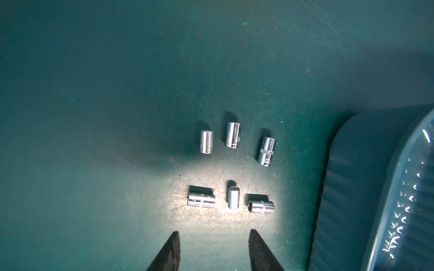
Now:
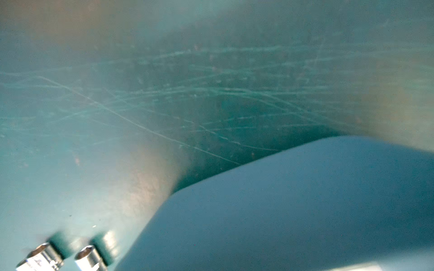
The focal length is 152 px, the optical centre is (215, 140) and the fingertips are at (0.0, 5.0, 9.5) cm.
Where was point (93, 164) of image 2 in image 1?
[314, 77]
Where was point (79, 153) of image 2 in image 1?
[312, 66]
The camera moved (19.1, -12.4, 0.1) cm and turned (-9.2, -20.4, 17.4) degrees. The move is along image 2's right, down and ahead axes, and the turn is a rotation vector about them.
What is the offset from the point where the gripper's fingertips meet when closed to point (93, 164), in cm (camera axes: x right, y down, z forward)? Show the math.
Same point in image 1: (314, 77)
Lens distortion: small
Without the rotation = (314, 77) rotated by (9.2, 20.4, -17.4) degrees = (396, -41)
Parallax in x = 396 - 93 = 303 px
Pixels from centre = 396 - 215 = 181 px
Depth = (focal length * move right - pixels from centre * move ahead) / parallax = (152 * 19.1 - 181 * 0.1) / 303 = (2903.2 - 18.1) / 303 = 2885.1 / 303 = 9.5 cm
Right of the camera = (x - centre x) * depth / focal length = (93 - 215) * 9.5 / 152 = -7.6 cm
Down from the camera = (y - centre y) * depth / focal length = (164 - 140) * 9.5 / 152 = 1.5 cm
Offset = (right, down, depth) - fingertips = (-7.6, 1.5, 9.5) - (0.0, 5.0, 9.5) = (-7.6, -3.5, 0.0) cm
Between the fingers? no
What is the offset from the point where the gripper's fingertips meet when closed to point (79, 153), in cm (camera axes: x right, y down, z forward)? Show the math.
Same point in image 1: (312, 66)
Lens distortion: small
Without the rotation = (312, 66) rotated by (9.2, 20.4, -17.4) degrees = (388, -57)
Parallax in x = 388 - 79 = 309 px
Pixels from centre = 388 - 215 = 173 px
Depth = (focal length * move right - pixels from centre * move ahead) / parallax = (152 * 19.1 - 173 * 0.1) / 309 = (2903.2 - 17.3) / 309 = 2885.9 / 309 = 9.3 cm
Right of the camera = (x - centre x) * depth / focal length = (79 - 215) * 9.3 / 152 = -8.3 cm
Down from the camera = (y - centre y) * depth / focal length = (153 - 140) * 9.3 / 152 = 0.8 cm
Offset = (right, down, depth) - fingertips = (-8.3, 0.8, 9.3) - (0.0, 5.0, 9.5) = (-8.3, -4.2, -0.2) cm
Between the fingers? no
